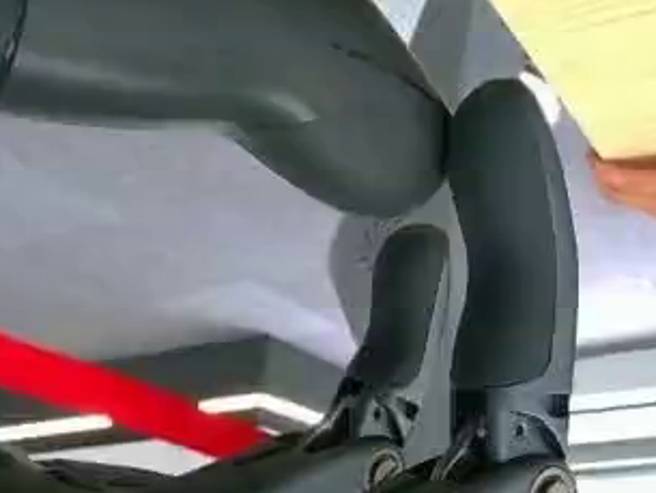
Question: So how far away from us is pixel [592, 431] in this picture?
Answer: 132.9 inches

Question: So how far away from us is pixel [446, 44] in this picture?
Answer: 50.9 inches

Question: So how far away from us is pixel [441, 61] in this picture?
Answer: 50.5 inches

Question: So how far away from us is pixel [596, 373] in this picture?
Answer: 120.7 inches

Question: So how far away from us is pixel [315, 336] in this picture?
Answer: 123.9 inches

